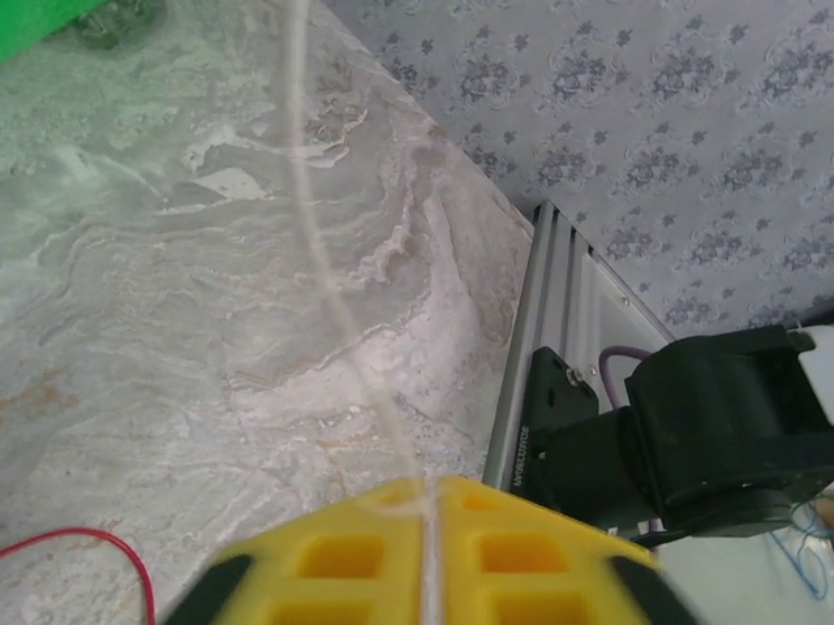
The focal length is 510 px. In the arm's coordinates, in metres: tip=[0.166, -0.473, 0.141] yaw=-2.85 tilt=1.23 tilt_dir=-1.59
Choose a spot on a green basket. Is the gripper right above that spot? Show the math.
Green basket: pixel (24, 33)
Spot straight below the gripper: (185, 595)
Error right in the image ≈ -0.126 m
Error up in the image ≈ 0.172 m
Image right, in the arm's axes = (cos(yaw), sin(yaw)) = (cos(-2.85), sin(-2.85)) = (-0.958, -0.287)
Image up, in the arm's axes = (-sin(yaw), cos(yaw)) = (0.287, -0.958)
Move = error right · image right + error up · image up = -0.126 · (-0.958, -0.287) + 0.172 · (0.287, -0.958) = (0.170, -0.129) m
Target = tip + move = (0.166, -0.473) + (0.170, -0.129) = (0.336, -0.602) m
Length of the move = √(0.170² + (-0.129)²) = 0.213 m
Lined up (within 0.02 m)? 0.213 ≥ 0.02, so no
